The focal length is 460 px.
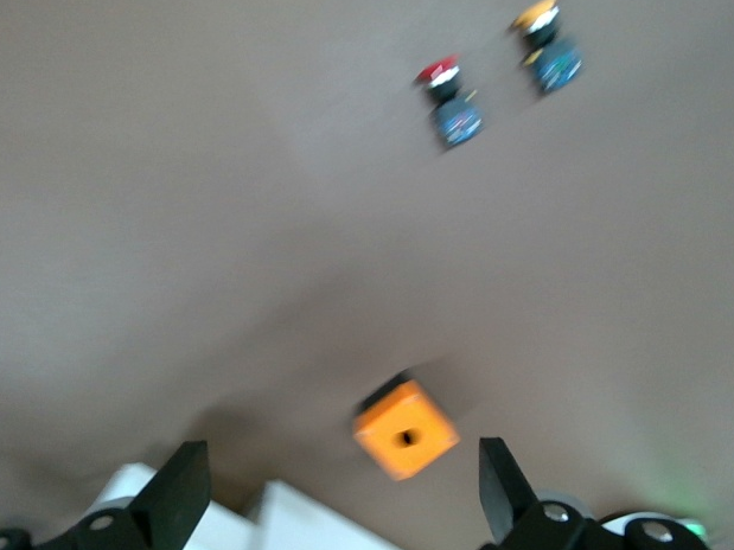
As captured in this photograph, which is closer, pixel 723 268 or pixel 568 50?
pixel 568 50

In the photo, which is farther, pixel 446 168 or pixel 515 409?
pixel 515 409

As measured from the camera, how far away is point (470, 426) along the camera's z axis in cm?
55.7

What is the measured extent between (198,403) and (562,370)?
0.432 metres

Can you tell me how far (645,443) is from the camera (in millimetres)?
577

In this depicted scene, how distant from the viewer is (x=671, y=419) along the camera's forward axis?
0.571 metres

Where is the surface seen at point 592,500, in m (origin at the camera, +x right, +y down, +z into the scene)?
(0.298, 0.299, 0.593)

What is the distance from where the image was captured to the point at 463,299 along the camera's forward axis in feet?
1.700

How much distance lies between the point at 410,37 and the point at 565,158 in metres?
0.204

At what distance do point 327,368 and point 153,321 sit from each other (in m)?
0.199

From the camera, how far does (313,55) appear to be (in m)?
0.451

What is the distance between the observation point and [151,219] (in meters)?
0.479

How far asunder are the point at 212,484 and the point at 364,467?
0.185 metres

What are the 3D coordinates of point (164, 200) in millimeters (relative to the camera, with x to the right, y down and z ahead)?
(-209, -76, 475)

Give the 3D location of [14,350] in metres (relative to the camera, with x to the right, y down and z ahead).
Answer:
(-0.386, 0.083, 0.502)

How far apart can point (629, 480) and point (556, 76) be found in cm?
51.2

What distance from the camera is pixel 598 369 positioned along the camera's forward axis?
1.799 ft

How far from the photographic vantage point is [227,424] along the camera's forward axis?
0.537 metres

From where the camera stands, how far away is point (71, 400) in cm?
51.9

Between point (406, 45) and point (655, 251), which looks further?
point (655, 251)

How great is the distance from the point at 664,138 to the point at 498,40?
0.693 ft
